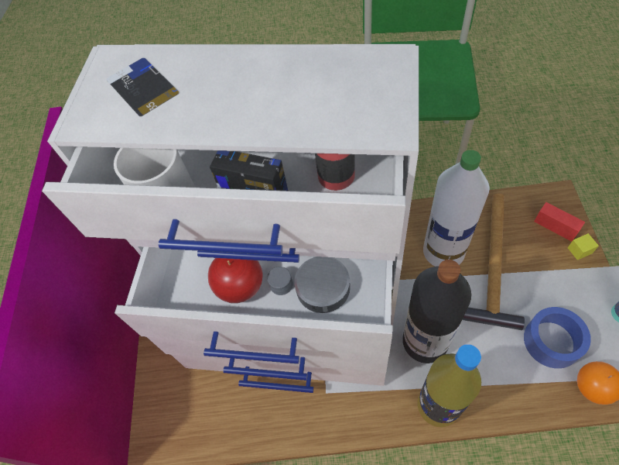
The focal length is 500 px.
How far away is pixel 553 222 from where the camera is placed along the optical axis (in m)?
1.037

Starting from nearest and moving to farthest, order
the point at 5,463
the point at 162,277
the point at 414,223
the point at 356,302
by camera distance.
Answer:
1. the point at 356,302
2. the point at 162,277
3. the point at 414,223
4. the point at 5,463

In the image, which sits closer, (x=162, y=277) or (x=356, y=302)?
(x=356, y=302)

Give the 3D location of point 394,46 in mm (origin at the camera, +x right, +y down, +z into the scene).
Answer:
(99, -216, 581)

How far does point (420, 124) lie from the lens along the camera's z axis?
2.405 m

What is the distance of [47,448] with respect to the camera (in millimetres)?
671

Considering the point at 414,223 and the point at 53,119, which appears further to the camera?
the point at 414,223

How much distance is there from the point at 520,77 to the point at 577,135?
43.3 centimetres

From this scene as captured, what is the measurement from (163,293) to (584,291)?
0.801 m

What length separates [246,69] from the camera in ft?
1.918

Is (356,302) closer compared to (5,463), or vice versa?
(356,302)

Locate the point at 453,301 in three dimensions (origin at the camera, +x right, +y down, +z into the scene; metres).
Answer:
(0.210, 0.100, 0.726)

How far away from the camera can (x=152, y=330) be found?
0.745 metres

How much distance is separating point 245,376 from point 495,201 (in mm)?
641

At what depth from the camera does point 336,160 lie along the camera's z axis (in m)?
0.565

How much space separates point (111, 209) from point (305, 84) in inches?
10.11

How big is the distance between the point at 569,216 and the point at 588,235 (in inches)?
2.04

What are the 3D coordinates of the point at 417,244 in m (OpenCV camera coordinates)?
(0.233, 0.026, 1.074)

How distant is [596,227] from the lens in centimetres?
204.0

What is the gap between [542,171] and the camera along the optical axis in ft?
7.225

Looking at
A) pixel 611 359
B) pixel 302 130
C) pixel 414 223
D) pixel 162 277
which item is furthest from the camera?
pixel 414 223

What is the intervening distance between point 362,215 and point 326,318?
0.983 ft

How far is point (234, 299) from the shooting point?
745 millimetres
